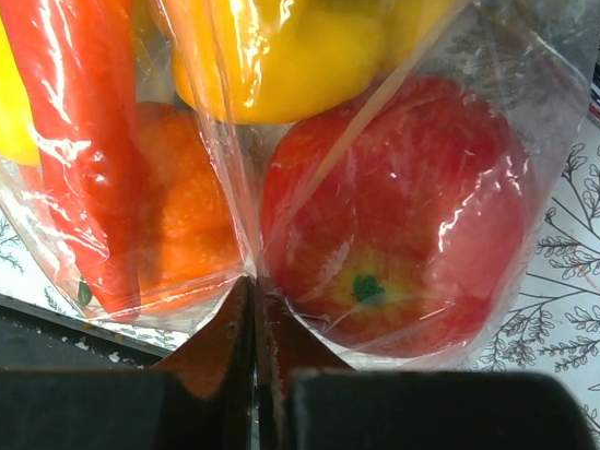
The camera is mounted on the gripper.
Query: Estimate the distance between the camera and pixel (486, 235). [centimetres] Digits only.
Result: 12.6
Query: Tell me which of pixel (493, 164) and pixel (172, 293) sits nearer to the lens.
Result: pixel (493, 164)
Query: distance between pixel (495, 92) and pixel (565, 164)? [centimetres] Digits only.
Result: 3.3
Query: Which is nearer to us in this shot, pixel (565, 164) or pixel (133, 196)?
Result: pixel (133, 196)
Query: Tell me how far into the scene pixel (124, 264) sits, measured from the camera. [centimetres] Digits only.
Result: 13.7
Query: How far would I have to move to get from pixel (486, 235) to pixel (493, 164) in a straight line? [centimetres] Digits only.
Result: 1.8
